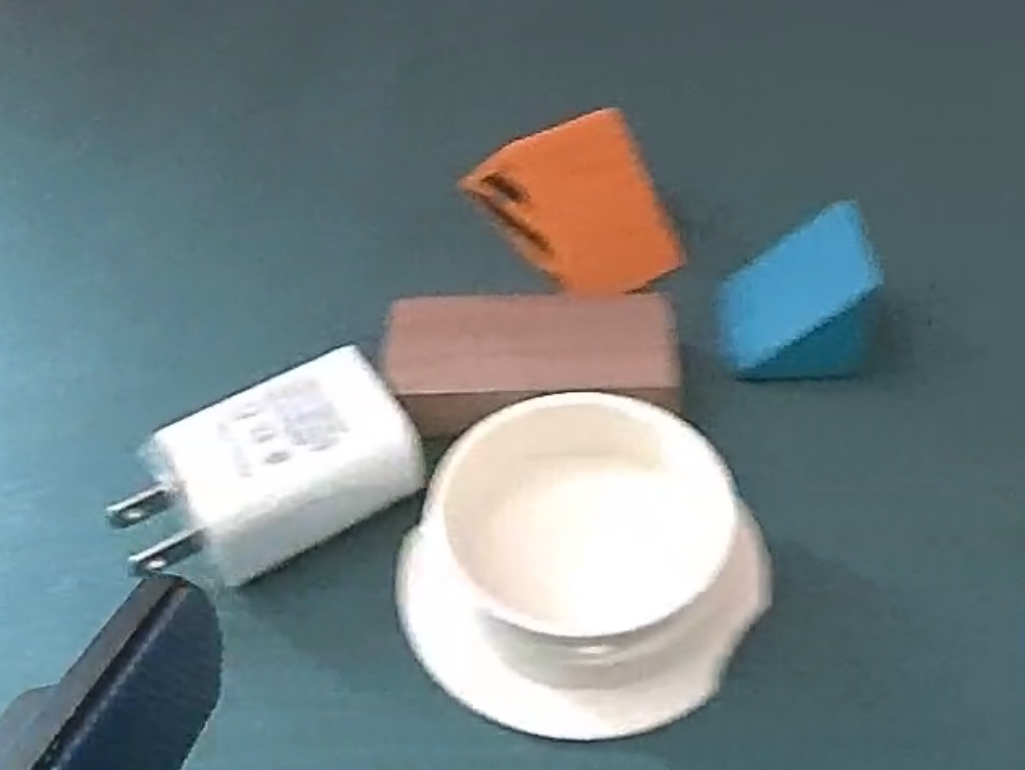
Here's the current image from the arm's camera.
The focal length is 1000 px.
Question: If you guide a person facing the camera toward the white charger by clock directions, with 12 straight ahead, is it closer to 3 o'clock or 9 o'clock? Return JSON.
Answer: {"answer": "3 o'clock"}

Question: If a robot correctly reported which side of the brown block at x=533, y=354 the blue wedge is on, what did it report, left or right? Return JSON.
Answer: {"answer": "right"}

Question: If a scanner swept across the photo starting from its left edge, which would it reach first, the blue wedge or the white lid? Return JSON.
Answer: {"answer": "the white lid"}

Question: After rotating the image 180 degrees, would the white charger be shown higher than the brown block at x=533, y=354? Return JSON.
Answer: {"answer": "yes"}

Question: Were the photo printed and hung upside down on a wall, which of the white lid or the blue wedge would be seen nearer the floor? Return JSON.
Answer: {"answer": "the blue wedge"}

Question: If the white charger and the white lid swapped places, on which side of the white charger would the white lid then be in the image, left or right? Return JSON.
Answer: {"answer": "left"}

